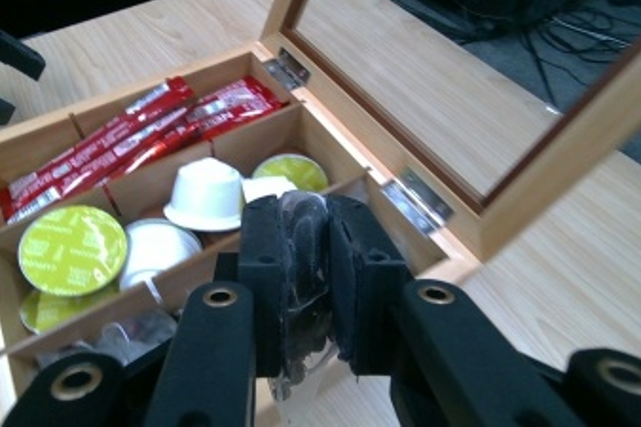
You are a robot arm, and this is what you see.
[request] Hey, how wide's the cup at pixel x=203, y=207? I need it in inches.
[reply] ~1.6 in
